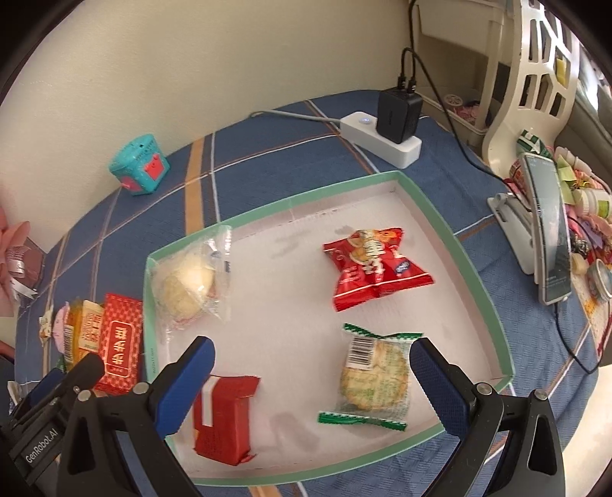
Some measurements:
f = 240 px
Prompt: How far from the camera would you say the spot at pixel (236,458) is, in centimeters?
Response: I'd estimate 12.5 centimeters.

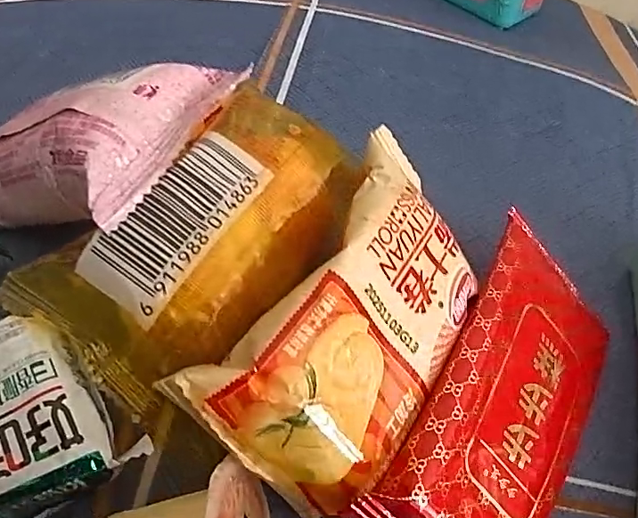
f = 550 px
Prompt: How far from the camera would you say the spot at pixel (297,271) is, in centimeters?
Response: I'd estimate 13.9 centimeters.

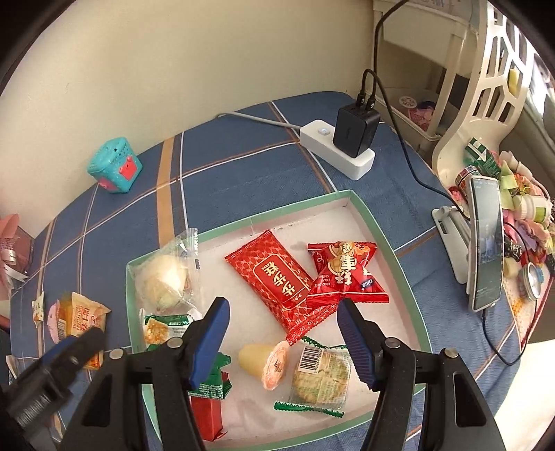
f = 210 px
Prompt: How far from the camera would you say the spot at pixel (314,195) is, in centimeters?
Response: I'd estimate 27.0 centimeters.

